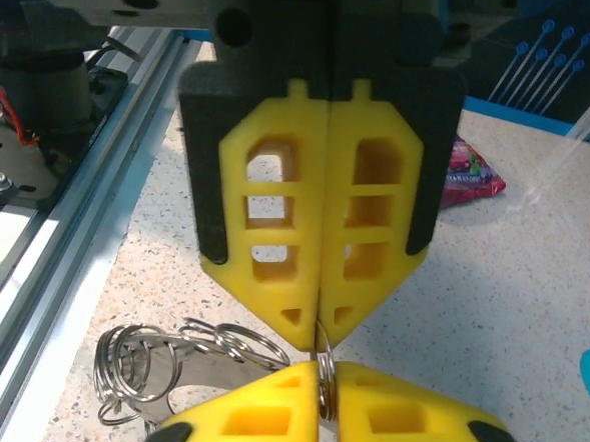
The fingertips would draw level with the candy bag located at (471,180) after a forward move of 0.35 m.
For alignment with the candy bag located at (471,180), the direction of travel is right.
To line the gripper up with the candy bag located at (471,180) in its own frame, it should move 0.16 m to the right and 0.07 m down.
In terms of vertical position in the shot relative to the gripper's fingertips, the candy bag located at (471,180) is further up.
